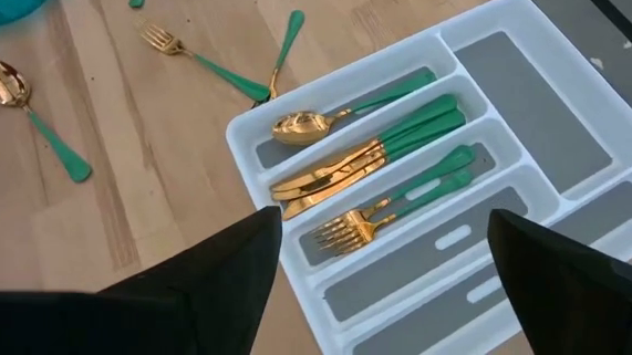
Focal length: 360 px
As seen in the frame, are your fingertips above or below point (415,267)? above
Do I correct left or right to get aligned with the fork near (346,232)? left
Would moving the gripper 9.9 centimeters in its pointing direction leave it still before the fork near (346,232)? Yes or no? yes
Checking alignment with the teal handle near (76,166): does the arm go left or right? left
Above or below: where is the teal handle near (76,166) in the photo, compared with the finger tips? above
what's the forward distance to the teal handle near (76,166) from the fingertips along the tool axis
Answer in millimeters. 276 millimeters
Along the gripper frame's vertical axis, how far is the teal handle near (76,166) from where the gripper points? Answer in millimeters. 95 millimeters down
